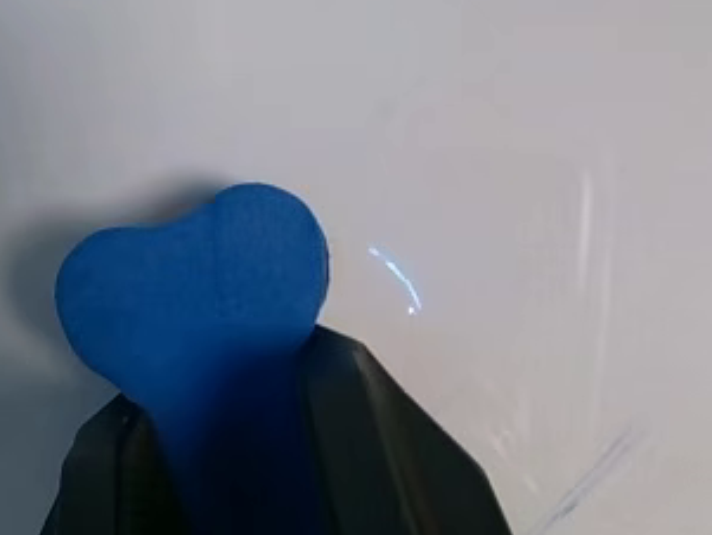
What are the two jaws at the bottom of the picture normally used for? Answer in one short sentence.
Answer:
They are used to grasp and hold objects.
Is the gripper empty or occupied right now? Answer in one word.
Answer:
Occupied
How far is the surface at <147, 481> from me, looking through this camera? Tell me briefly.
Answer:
Approximately 0.114 meters.
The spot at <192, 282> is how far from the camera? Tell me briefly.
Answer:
About 0.122 meters.
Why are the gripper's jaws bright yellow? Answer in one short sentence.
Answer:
The gripper's jaws are black, not bright yellow.
